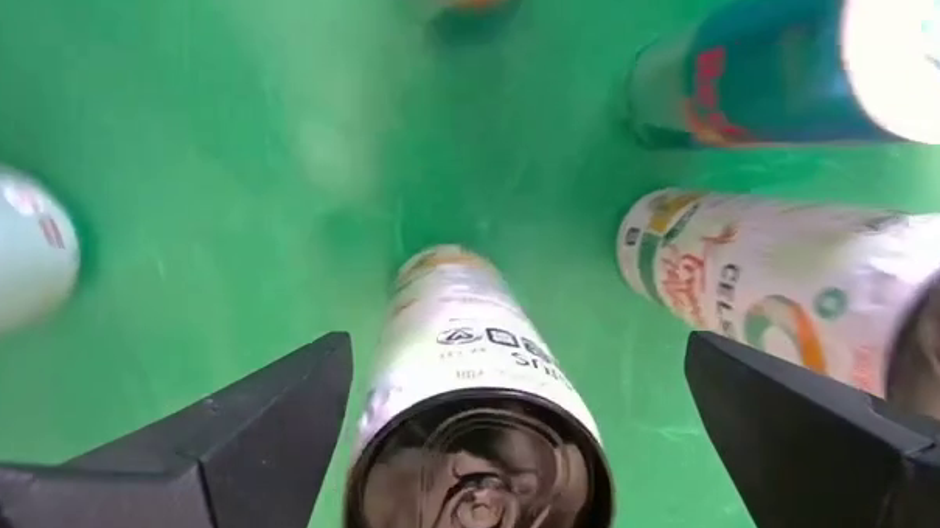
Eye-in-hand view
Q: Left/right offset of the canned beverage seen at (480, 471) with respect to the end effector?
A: 1.1 cm to the left
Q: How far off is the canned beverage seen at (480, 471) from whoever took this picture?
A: approx. 9.9 cm
